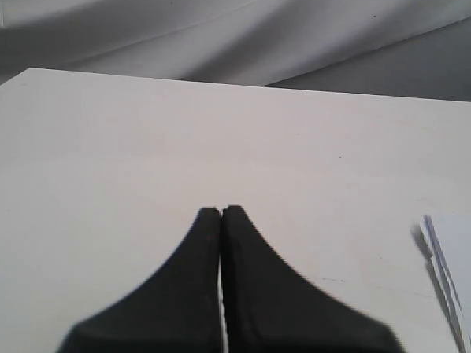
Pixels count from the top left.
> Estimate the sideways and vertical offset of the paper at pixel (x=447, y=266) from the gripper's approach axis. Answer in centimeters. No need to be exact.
Right 19 cm; down 14 cm.
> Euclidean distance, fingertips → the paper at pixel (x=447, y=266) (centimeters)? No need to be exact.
30 cm.
